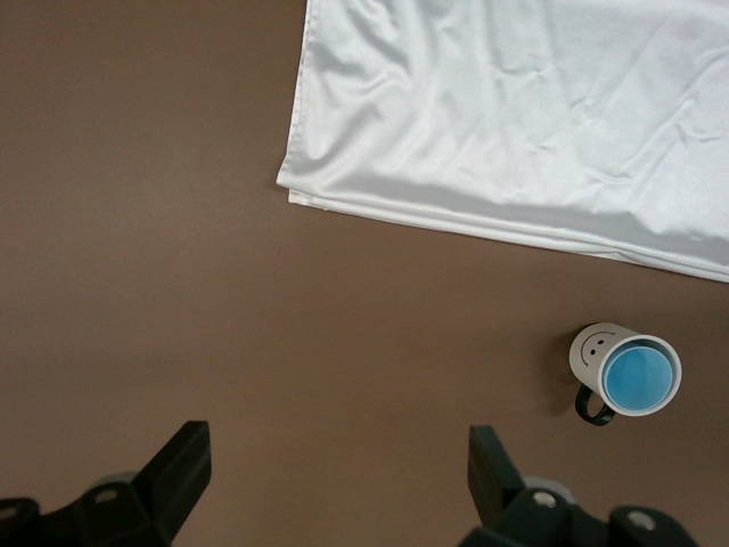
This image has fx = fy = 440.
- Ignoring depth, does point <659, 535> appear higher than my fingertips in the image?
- no
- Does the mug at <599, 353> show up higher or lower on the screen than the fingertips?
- higher
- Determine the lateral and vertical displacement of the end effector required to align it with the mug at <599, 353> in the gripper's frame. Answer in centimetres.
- 28 centimetres right, then 5 centimetres down
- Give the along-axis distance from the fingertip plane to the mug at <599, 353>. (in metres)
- 0.34 metres
